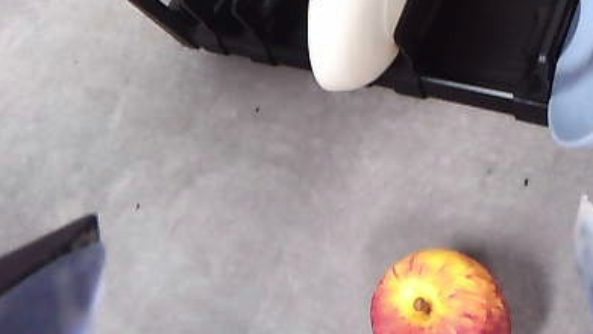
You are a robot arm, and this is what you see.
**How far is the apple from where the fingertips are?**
Roughly 0.049 m.

